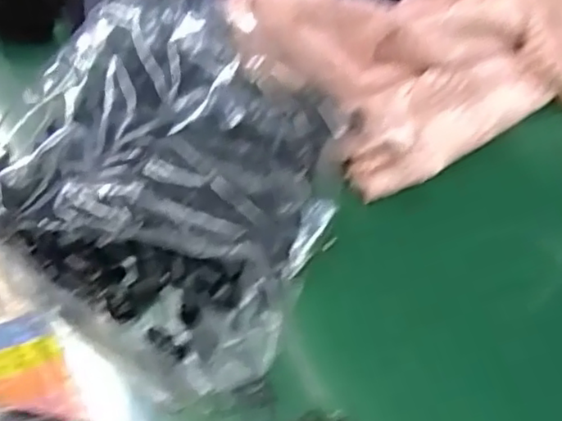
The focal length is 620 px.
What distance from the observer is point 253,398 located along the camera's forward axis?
0.409 metres

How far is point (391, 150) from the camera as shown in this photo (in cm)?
50.3

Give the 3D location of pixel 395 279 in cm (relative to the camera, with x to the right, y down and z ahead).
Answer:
(15.1, 9.5, 93.4)

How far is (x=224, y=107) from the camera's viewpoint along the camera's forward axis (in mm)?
427

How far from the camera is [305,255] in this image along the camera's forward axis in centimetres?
44.7

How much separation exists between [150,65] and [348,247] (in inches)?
19.57

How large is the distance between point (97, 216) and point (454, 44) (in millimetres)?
353

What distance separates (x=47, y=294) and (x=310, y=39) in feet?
0.936

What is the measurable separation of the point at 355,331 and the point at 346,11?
1.748 ft

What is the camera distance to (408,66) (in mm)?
554

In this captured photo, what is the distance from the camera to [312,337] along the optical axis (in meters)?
0.937

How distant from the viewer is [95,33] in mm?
442

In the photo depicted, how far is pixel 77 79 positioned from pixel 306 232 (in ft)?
0.660

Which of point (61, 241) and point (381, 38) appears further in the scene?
point (381, 38)

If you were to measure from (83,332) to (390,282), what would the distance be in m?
0.594

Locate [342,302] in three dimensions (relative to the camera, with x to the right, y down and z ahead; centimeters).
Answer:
(8.0, 13.1, 93.9)

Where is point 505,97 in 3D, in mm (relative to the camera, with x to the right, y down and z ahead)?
(187, -100, 593)

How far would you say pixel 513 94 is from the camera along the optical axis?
0.599m

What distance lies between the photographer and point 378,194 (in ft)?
1.694
